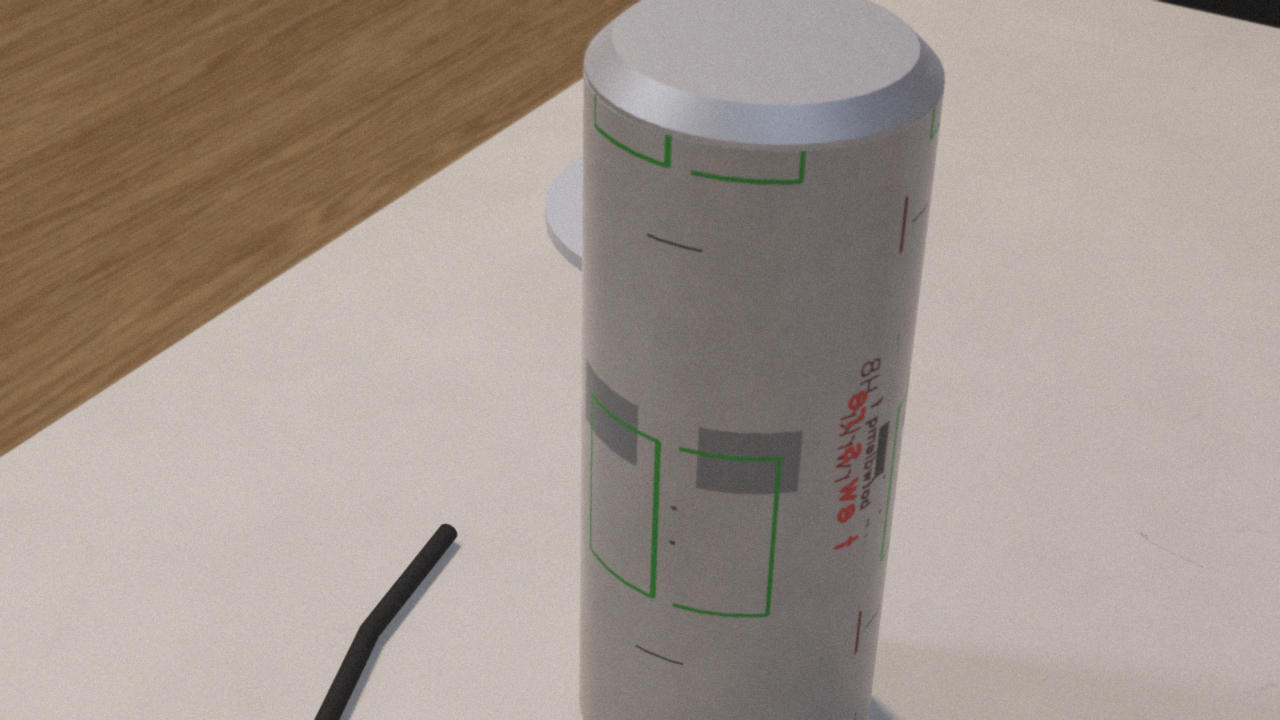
Q: What distance separates the spot at (691,55) from the camera (centimeters)? Format: JSON
A: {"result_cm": 27.1}
Q: Estimate how far the spot at (691,614) lies from the can at (746,350) in the physical scene. Answer in centimeters. Format: JSON
A: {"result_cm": 5.2}
Q: I want to know how far the spot at (313,245) is from the spot at (691,55). Answer in centimeters. Format: JSON
A: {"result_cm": 163.4}
